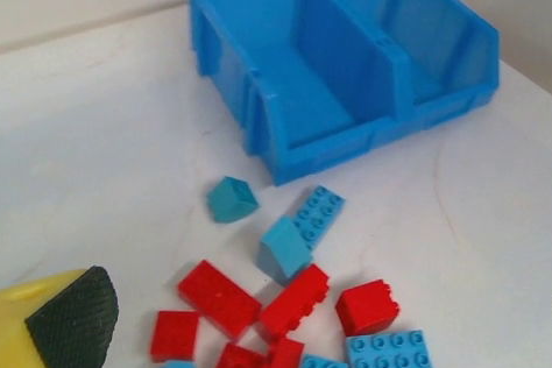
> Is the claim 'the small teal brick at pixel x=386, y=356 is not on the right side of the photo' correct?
no
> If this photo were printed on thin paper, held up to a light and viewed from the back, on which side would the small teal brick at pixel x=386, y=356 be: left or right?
left
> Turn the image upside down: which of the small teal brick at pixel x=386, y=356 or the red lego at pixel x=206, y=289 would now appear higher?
the small teal brick
